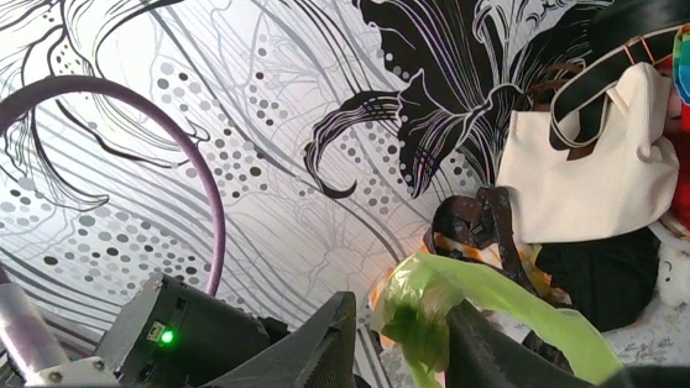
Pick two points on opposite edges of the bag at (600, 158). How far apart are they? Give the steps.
Physical span: about 23.1 cm
Endpoints: (508, 189), (662, 138)
Apparent span = sqrt((662 - 508)^2 + (189 - 138)^2) = 162 px
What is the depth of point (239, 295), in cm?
80.8
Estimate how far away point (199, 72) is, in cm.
58.8
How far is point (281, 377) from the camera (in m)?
0.08
